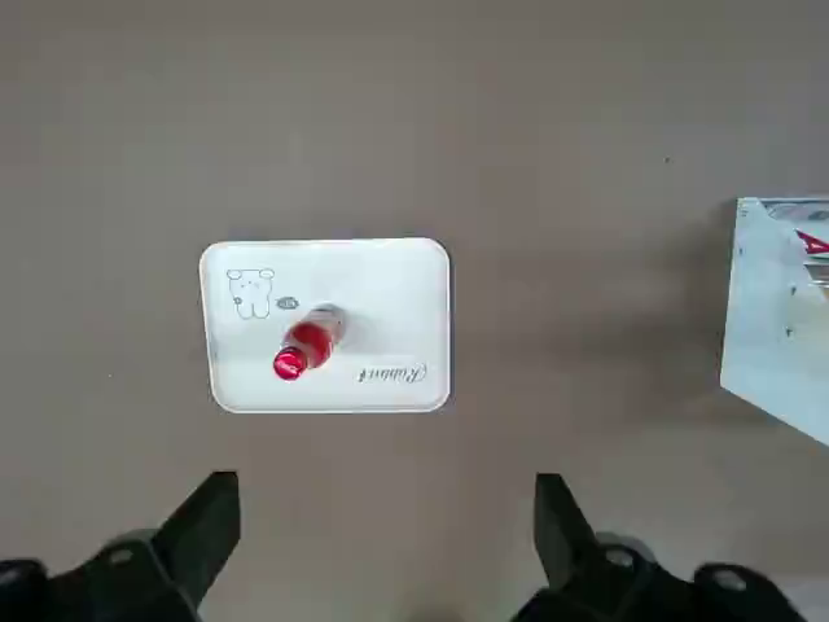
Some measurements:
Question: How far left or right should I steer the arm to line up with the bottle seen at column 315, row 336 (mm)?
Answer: 99 mm left

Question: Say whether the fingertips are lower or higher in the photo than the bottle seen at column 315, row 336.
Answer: lower

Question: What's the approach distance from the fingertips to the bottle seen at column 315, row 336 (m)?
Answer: 0.349 m

